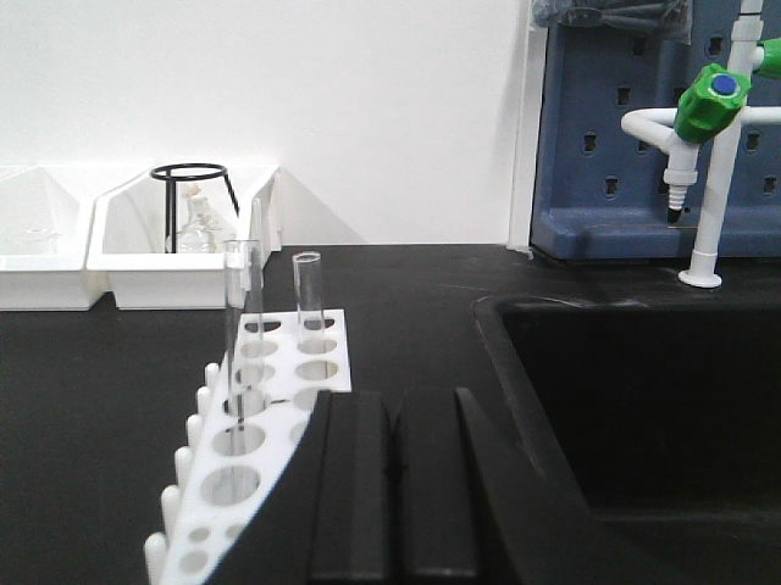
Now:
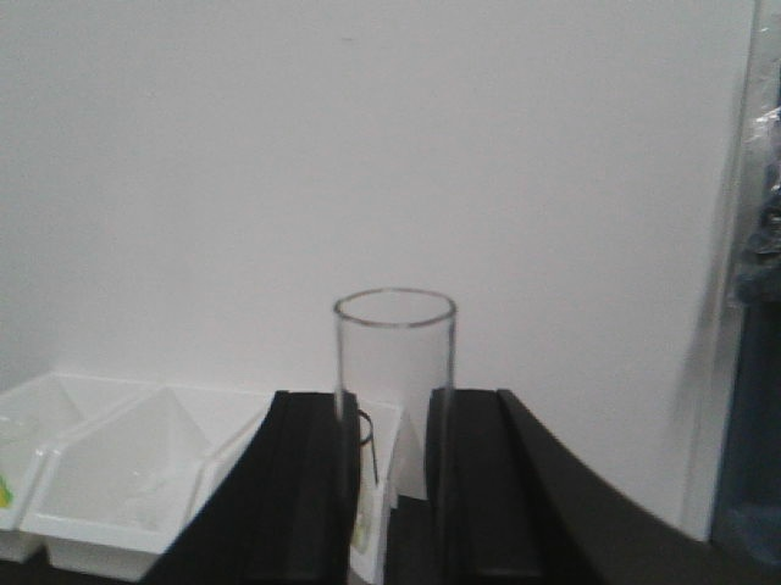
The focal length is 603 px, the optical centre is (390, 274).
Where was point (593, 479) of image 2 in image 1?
on the gripper
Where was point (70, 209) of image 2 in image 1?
out of view
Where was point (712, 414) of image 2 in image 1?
[526, 139]
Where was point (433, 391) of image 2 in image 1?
on the gripper
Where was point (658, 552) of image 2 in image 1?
on the gripper
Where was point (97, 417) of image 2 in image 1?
out of view
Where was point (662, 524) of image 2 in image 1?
on the gripper
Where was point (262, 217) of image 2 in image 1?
out of view
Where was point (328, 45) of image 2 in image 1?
out of view
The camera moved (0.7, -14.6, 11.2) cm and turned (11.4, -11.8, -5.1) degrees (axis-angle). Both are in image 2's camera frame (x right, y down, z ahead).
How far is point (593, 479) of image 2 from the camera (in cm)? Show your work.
Same point in image 1: it moves with the camera, so can't triangulate
Depth ~ 8.3 cm
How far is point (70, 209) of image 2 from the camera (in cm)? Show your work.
Same point in image 1: out of view, so can't triangulate
Depth ~ 75.5 cm
